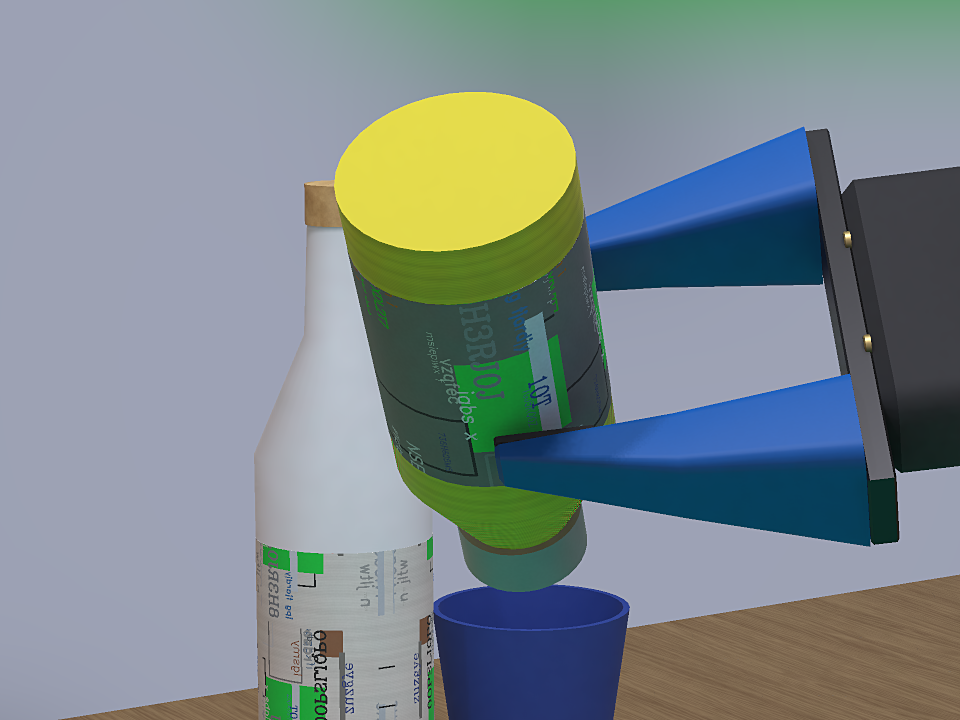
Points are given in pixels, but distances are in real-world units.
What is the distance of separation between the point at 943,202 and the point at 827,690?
4.436 metres

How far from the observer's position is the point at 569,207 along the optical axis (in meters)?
0.585

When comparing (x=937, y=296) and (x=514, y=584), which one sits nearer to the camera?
(x=937, y=296)

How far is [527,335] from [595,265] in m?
0.061

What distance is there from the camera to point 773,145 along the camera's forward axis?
652mm

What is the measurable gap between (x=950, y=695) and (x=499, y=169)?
14.732 feet

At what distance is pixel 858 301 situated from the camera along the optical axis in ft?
2.023

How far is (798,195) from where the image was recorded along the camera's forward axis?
63.9 cm

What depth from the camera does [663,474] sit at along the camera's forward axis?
593 mm

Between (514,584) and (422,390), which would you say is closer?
(422,390)

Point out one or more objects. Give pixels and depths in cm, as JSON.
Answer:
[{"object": "bottle", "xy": [478, 314], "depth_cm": 58.5}]

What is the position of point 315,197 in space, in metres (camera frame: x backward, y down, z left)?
(-1.171, -0.068, 0.069)

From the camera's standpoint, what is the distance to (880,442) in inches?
23.05

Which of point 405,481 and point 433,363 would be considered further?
point 405,481

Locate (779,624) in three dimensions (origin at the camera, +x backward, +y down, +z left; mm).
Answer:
(-5470, 516, -584)

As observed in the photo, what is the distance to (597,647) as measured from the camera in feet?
4.146

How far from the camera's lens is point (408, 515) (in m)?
1.178

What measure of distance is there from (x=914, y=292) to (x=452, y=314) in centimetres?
10.4
